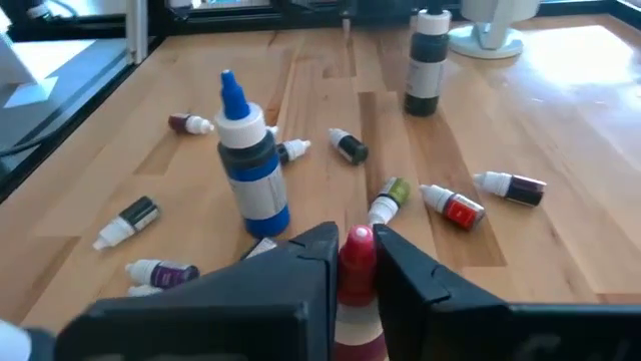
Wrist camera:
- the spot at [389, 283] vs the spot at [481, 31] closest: the spot at [389, 283]
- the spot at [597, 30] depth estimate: 0.426 metres
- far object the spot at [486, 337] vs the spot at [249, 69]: the spot at [249, 69]
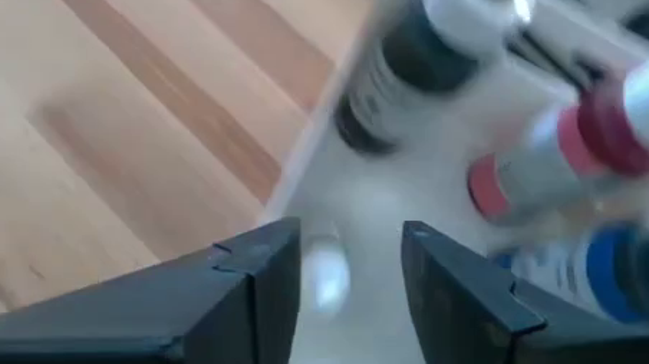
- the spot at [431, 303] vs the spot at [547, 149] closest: the spot at [431, 303]
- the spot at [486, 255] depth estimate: 0.206 metres
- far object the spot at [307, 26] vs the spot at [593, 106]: the spot at [307, 26]
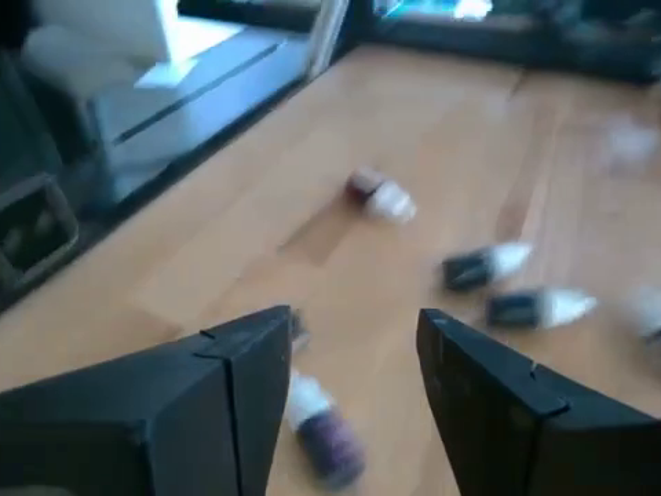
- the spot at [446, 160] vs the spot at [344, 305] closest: the spot at [344, 305]
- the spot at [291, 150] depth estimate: 0.350 metres
